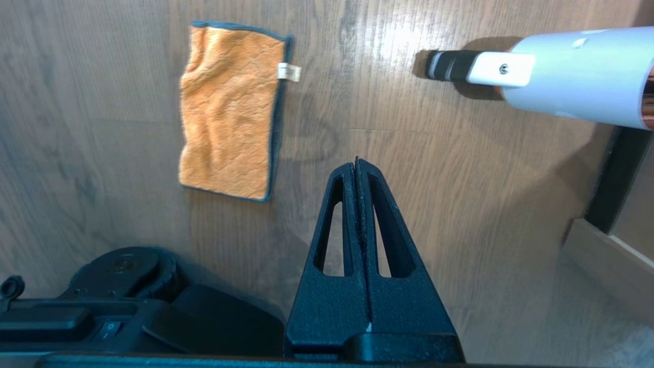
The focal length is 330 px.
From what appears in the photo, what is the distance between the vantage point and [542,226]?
0.52 metres

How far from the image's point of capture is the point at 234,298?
0.56 m

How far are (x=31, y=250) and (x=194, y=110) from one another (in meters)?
0.41

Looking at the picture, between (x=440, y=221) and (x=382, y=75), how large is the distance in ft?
0.79

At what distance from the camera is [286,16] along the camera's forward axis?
16.38 inches

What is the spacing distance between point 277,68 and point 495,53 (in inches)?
10.02

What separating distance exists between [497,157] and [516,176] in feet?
0.15

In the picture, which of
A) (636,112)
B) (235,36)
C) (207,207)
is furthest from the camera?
(207,207)

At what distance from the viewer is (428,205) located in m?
0.51

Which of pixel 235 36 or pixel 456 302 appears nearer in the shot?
pixel 235 36

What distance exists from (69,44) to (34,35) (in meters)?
0.04

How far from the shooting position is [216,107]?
0.45m

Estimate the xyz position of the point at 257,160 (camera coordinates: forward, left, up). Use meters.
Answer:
(0.480, 0.104, 0.036)

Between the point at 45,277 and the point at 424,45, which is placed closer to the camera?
the point at 424,45

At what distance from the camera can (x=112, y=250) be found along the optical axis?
561 millimetres

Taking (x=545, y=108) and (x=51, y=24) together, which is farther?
(x=51, y=24)

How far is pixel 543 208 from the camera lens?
19.94 inches

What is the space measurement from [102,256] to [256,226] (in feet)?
0.77

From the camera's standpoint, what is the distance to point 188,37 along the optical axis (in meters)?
0.43

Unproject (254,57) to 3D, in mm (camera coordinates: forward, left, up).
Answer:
(426, 97, 166)

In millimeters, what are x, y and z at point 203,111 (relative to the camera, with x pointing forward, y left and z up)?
(457, 174, 103)

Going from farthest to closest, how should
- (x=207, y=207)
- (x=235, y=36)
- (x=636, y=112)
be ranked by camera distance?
(x=207, y=207) → (x=235, y=36) → (x=636, y=112)

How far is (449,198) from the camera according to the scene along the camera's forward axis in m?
0.50
